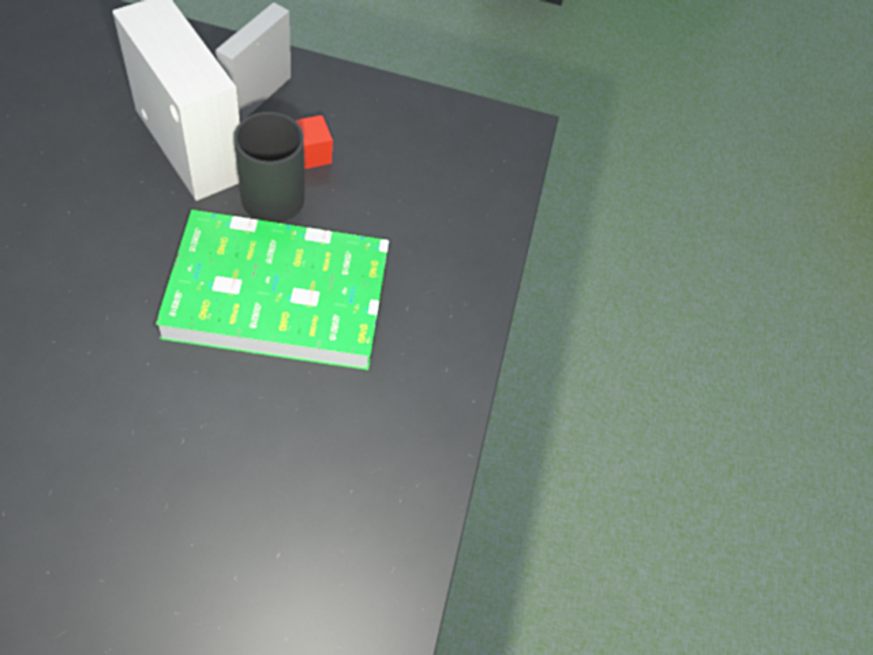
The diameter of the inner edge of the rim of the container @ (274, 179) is 7.1 cm.
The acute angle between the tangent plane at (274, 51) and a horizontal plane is 90 deg.
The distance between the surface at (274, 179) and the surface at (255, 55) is 19.6 cm.
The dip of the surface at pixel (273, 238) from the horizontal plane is 0 deg.
